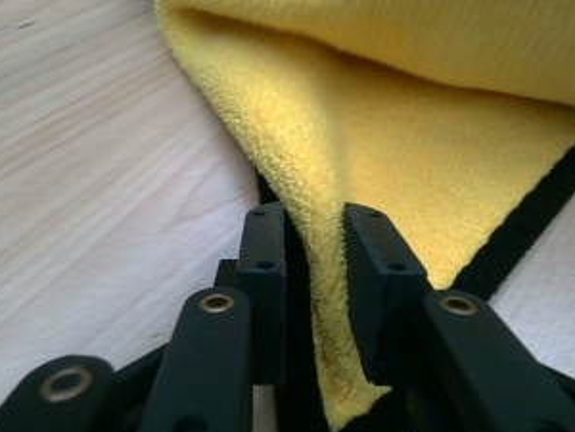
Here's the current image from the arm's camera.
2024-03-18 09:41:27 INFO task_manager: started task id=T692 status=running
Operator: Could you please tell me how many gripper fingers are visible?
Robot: There are two gripper fingers visible.
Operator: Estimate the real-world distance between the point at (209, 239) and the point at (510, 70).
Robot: 4.3 inches
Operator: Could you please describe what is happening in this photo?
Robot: A black two-fingered gripper is positioned around a fold of fluffy yellow cloth with black edging. The cloth lies on a pale surface with a wood-grain look, and part of it is folded over at the top.
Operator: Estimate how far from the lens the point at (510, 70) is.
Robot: 5.4 inches
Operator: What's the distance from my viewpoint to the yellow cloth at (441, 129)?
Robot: 5.3 inches
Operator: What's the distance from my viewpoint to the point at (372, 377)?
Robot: 3.0 inches
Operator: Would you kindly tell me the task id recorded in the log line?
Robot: The task id in the log line is T692.
